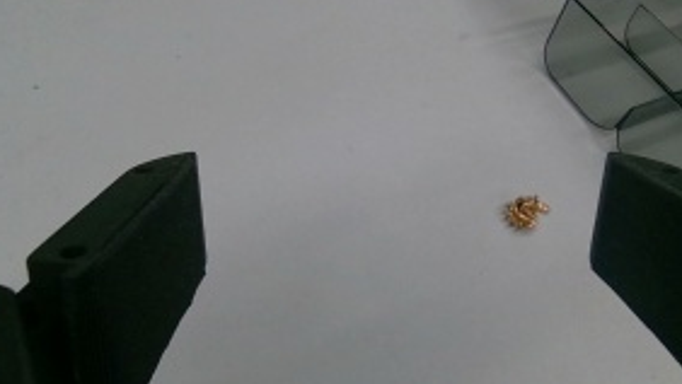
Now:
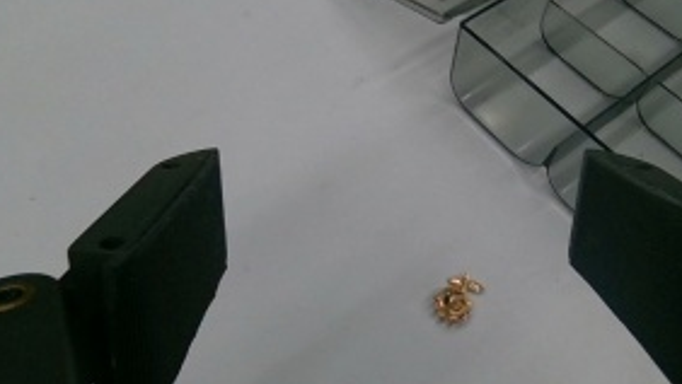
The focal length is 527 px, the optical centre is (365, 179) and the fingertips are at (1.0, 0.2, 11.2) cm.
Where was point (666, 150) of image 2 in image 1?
out of view
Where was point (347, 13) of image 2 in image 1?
out of view
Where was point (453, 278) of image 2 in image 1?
[524, 197]
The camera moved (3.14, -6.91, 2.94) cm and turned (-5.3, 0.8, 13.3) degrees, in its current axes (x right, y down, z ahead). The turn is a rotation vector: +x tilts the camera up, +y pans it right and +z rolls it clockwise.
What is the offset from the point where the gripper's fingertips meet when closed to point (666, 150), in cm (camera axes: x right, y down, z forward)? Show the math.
Same point in image 1: out of view, so can't triangulate
Depth by eye: about 23.5 cm
Right of the camera = (x - centre x) * depth / focal length = (666 - 365) * 23.5 / 527 = 13.4 cm
Down from the camera = (y - centre y) * depth / focal length = (150 - 179) * 23.5 / 527 = -1.3 cm
From the fingertips = (right, down, depth) - fingertips = (13.4, -1.3, 23.5) - (1.0, 0.2, 11.2) = (12.4, -1.5, 12.3) cm
Between the fingers? no
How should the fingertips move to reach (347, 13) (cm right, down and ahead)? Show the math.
Same point in image 1: out of view, so can't triangulate
Depth by eye: about 28.0 cm
Right of the camera = (x - centre x) * depth / focal length = (347 - 365) * 28.0 / 527 = -1.0 cm
Down from the camera = (y - centre y) * depth / focal length = (13 - 179) * 28.0 / 527 = -8.8 cm
From the fingertips = (right, down, depth) - fingertips = (-1.0, -8.8, 28.0) - (1.0, 0.2, 11.2) = (-2.0, -9.0, 16.8) cm
Between the fingers? no
